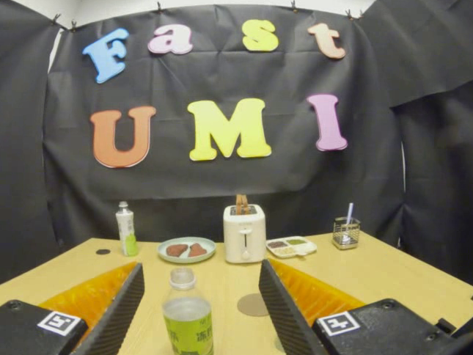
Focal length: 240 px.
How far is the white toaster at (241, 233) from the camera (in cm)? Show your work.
True size ≈ 12.0 cm
Edges: (224, 234), (265, 233)
Apparent size = sqrt((265 - 224)^2 + (234 - 233)^2) = 41 px
Distance = focal length * true size / apparent size = 240 * 12.0 / 41 = 70.2 cm
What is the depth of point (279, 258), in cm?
65.4
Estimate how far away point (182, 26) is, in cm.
102.8
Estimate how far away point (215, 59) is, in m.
1.017
